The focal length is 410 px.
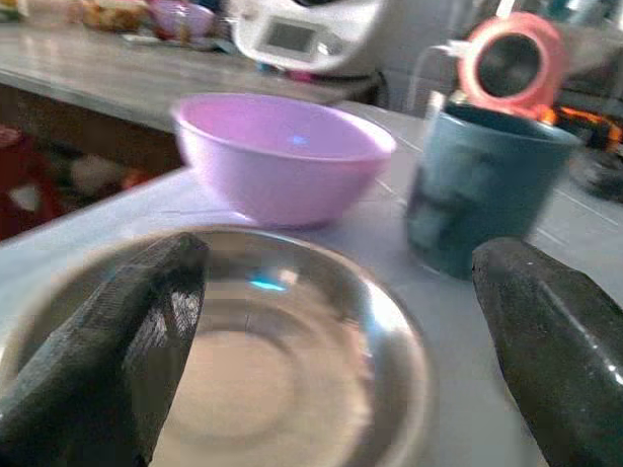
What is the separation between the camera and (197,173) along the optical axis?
25.5 centimetres

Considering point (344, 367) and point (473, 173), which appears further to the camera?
point (473, 173)

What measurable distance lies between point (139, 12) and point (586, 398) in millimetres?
1113

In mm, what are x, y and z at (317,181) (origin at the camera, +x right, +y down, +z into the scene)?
(3, -28, 225)

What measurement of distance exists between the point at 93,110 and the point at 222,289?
1.440 feet

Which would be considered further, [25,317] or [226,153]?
[226,153]

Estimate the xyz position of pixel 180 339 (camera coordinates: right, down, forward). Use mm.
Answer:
(-26, 21, 83)

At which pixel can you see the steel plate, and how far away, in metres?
(260, 367), 0.170 metres

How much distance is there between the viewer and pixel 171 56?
786 millimetres

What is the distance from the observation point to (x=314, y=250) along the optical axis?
207 mm

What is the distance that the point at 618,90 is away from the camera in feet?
1.929

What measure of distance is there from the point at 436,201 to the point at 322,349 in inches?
4.10

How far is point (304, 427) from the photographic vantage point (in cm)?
15.0

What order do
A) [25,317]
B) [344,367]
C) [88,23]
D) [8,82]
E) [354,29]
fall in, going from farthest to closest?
[88,23] > [354,29] > [8,82] > [344,367] > [25,317]

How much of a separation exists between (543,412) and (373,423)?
0.274 feet

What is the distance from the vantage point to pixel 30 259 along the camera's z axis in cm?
20.0

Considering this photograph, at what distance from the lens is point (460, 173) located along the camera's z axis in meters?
0.213

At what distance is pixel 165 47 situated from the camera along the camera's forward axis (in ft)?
2.832
